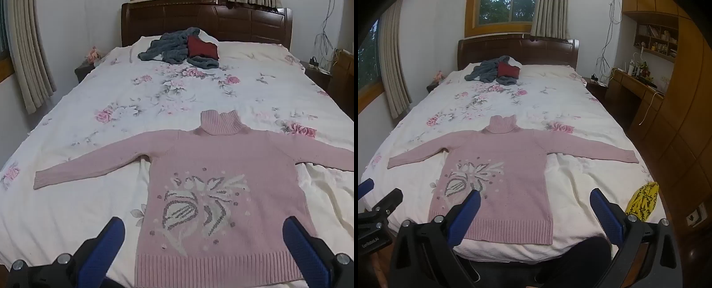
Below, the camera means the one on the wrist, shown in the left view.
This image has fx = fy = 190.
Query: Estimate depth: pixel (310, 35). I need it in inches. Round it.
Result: roughly 62 in
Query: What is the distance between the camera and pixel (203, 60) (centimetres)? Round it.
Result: roughly 124 cm
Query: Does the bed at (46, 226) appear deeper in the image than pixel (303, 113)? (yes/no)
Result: no
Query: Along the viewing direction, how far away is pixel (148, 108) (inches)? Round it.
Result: roughly 33 in
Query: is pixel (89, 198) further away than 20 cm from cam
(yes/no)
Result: yes
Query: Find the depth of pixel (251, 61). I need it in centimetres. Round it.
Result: roughly 132 cm
